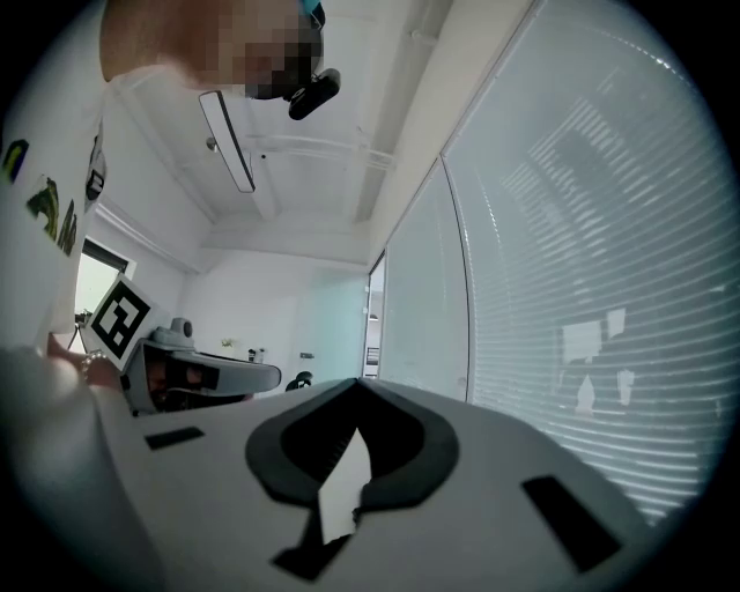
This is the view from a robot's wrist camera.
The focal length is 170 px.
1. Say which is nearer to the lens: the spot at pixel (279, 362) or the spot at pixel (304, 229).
The nearer to the camera, of the spot at pixel (279, 362) and the spot at pixel (304, 229), is the spot at pixel (279, 362).
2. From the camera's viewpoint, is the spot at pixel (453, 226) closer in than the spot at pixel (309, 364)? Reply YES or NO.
YES
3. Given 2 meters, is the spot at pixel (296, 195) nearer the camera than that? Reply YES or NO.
NO
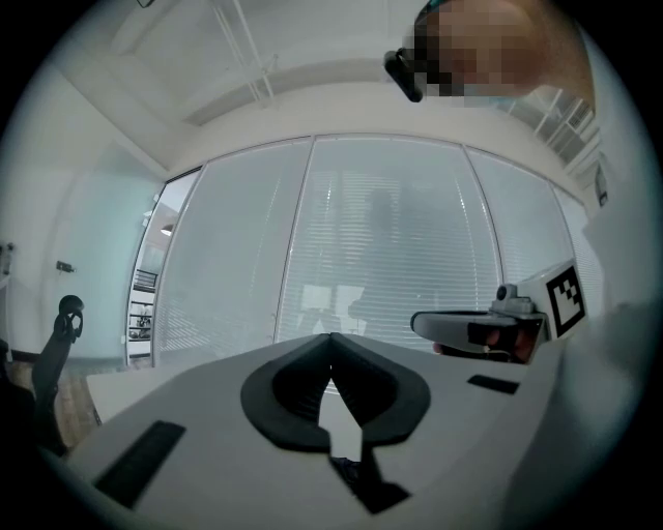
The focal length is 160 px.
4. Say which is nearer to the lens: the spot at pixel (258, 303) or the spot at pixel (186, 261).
The nearer to the camera, of the spot at pixel (258, 303) and the spot at pixel (186, 261), is the spot at pixel (258, 303).
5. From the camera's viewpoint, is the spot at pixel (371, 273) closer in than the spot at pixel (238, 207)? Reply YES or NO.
YES
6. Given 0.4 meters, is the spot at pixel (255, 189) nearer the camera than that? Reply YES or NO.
NO
